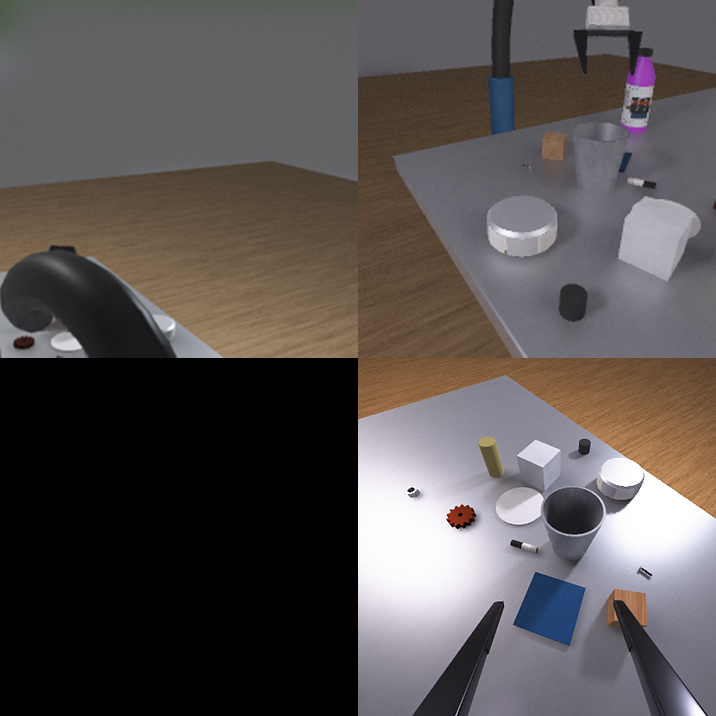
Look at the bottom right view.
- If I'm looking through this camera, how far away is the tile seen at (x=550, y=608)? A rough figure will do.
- About 27cm
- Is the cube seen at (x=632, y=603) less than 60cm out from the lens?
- Yes
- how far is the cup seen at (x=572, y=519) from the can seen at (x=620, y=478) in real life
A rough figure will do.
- About 13cm
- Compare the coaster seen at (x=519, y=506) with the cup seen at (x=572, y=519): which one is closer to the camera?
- The cup
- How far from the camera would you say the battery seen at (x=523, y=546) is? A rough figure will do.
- About 32cm
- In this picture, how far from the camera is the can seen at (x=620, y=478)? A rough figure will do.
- About 35cm
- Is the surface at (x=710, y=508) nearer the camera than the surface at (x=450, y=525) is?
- No
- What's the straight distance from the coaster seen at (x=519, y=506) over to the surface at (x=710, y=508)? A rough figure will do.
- About 131cm
